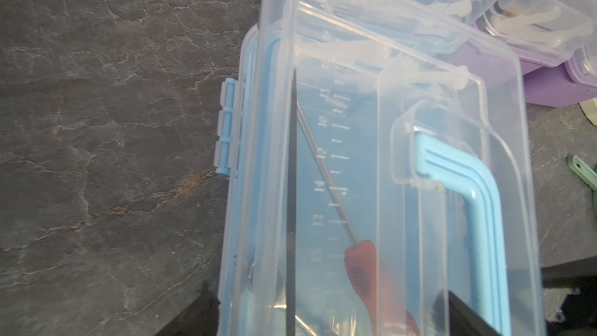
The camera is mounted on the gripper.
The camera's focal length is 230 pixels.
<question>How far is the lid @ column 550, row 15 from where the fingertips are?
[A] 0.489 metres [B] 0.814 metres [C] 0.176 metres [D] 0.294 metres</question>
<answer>[D]</answer>
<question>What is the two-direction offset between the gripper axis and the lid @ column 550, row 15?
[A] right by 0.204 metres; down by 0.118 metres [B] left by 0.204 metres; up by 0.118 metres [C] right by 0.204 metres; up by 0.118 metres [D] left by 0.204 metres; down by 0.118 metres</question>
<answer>[C]</answer>
